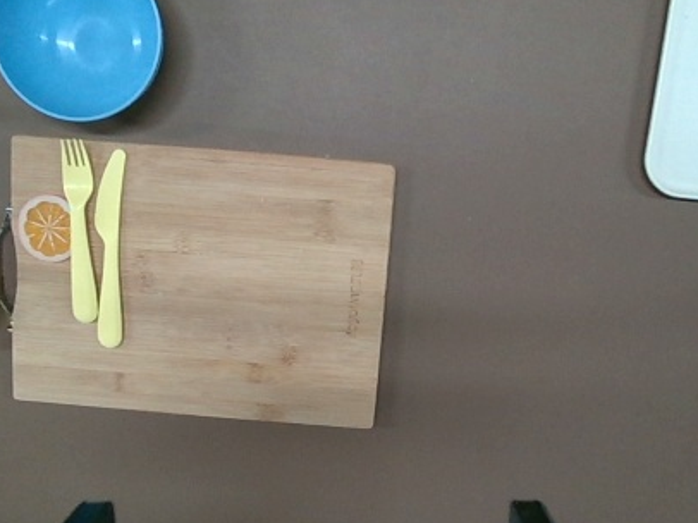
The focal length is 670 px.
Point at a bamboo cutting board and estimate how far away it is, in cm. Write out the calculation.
Position in the image: (257, 252)
Opposite edges: (17, 267), (384, 296)
Size in pixels = √((384 - 17)² + (296 - 267)²) = 368 px
Actual size ≈ 32.2 cm
Depth = focal length · actual size / size in pixels = 670 · 32.2 / 368 = 58.6 cm
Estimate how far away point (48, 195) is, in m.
0.570
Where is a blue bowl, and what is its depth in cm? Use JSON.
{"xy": [73, 19], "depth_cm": 54.6}
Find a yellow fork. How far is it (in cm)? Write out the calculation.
Position in the image: (78, 174)
Opposite edges: (76, 139), (82, 320)
Size in pixels = √((82 - 76)² + (320 - 139)²) = 181 px
Actual size ≈ 15.6 cm
Depth = focal length · actual size / size in pixels = 670 · 15.6 / 181 = 57.7 cm
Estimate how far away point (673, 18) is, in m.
0.557
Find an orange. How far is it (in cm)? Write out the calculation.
Position in the image: (43, 229)
Opposite edges: (42, 196), (42, 258)
Size in pixels = 258 - 196 = 62 px
Actual size ≈ 5.4 cm
Depth = focal length · actual size / size in pixels = 670 · 5.4 / 62 = 58.4 cm
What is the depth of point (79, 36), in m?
0.550
